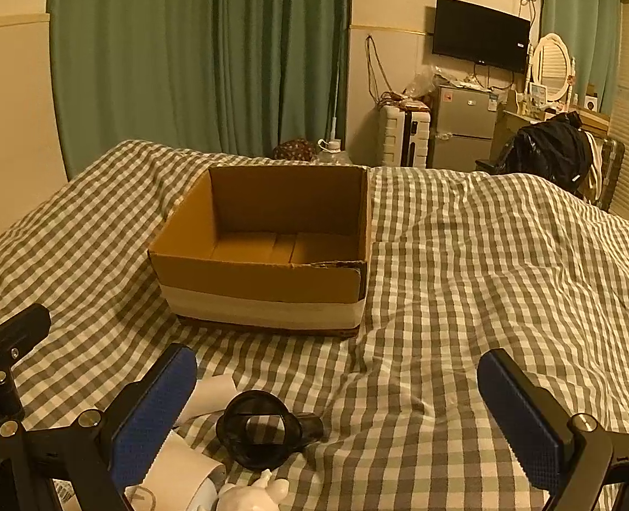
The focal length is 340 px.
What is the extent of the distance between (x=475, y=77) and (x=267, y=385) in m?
2.482

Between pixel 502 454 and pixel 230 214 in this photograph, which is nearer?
pixel 502 454

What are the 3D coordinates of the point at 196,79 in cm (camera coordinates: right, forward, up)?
(-76.1, 182.8, 109.8)

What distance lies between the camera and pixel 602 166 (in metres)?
1.772

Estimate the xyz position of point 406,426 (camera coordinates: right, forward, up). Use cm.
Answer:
(6.1, 20.4, -11.8)

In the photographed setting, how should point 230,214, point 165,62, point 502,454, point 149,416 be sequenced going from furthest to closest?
1. point 165,62
2. point 230,214
3. point 502,454
4. point 149,416

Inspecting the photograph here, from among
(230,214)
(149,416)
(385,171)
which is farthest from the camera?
(385,171)

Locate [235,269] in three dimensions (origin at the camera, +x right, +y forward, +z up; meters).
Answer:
(-0.073, 0.305, -0.013)

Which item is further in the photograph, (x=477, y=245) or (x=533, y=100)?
(x=533, y=100)

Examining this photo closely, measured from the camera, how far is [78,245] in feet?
1.218

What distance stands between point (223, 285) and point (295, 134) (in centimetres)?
236.9

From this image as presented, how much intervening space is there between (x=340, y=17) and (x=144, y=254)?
7.404 feet

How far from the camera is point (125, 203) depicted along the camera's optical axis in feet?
1.485

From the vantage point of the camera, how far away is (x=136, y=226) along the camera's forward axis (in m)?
0.453

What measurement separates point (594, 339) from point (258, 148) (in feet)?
8.186

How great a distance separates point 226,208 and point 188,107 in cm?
163.2

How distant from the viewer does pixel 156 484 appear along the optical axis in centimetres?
15.1

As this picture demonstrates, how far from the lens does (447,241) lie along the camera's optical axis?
0.447 meters

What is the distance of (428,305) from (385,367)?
0.112 meters

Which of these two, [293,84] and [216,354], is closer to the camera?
[216,354]

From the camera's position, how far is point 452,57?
1930 mm

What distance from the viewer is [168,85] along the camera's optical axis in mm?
1445

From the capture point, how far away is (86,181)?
0.420 m
